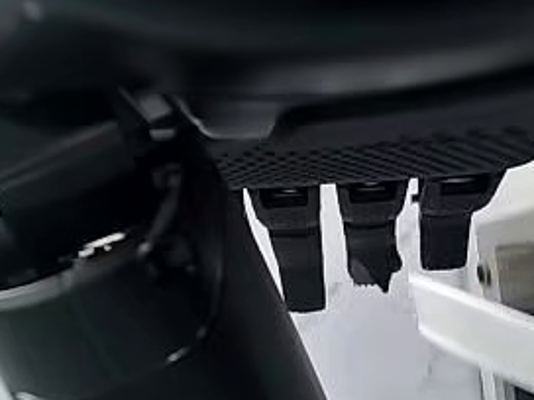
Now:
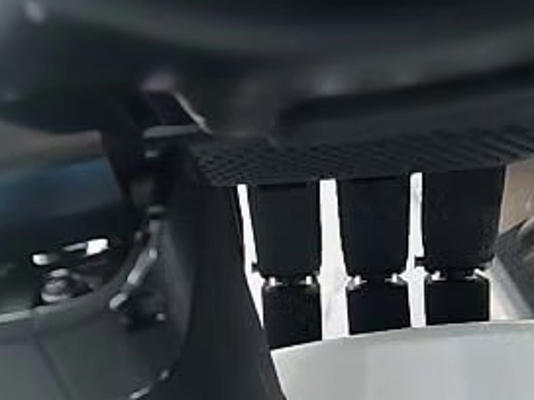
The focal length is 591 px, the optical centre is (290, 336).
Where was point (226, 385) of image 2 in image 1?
on the gripper
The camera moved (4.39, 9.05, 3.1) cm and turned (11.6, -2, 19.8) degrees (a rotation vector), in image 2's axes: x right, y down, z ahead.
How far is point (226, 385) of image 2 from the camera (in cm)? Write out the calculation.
Match in image 1: it moves with the camera, so can't triangulate
Estimated depth ≈ 6.1 cm
